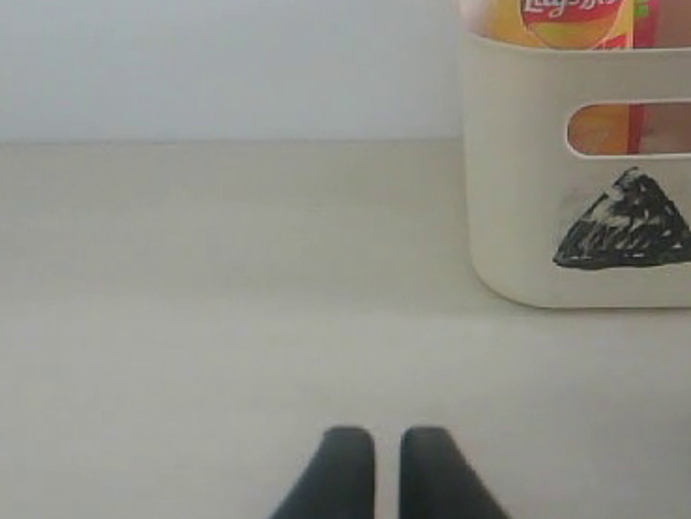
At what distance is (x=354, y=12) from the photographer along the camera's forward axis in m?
0.648

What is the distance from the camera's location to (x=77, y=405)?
0.443 m

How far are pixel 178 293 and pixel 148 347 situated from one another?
0.173 feet

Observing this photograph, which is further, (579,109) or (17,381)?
(17,381)

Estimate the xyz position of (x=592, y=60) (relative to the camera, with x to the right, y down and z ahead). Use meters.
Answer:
(0.106, -0.085, 0.393)

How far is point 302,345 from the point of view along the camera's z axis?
0.472 meters

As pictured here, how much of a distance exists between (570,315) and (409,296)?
88 mm

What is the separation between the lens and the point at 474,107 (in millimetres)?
444

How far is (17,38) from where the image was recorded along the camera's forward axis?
68.2 cm

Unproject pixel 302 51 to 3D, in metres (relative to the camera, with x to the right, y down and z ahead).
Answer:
(-0.030, -0.149, 0.667)

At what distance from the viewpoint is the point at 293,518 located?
90mm

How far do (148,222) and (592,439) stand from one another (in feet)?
1.081

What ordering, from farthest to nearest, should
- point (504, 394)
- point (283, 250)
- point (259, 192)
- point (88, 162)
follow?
point (88, 162) → point (259, 192) → point (283, 250) → point (504, 394)

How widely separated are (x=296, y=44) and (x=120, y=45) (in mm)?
127

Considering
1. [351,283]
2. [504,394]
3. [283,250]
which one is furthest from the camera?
[283,250]

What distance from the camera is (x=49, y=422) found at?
1.423 ft

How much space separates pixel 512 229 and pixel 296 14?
10.85 inches

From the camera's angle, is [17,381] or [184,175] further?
[184,175]

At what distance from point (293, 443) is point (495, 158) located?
166 mm

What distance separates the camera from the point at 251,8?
0.654 meters

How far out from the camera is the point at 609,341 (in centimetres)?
45.6

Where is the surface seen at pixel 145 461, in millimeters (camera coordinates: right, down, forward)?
(-87, 88, 406)

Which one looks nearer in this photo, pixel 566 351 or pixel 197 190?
pixel 566 351
